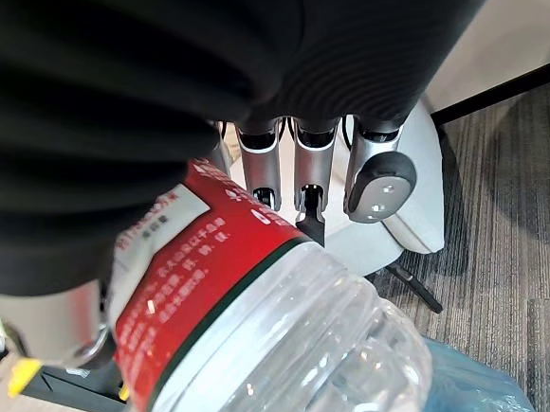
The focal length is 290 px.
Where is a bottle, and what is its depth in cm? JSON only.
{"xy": [245, 330], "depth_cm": 6.5}
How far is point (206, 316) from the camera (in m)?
0.065
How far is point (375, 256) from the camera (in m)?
0.552
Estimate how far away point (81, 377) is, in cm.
114.8
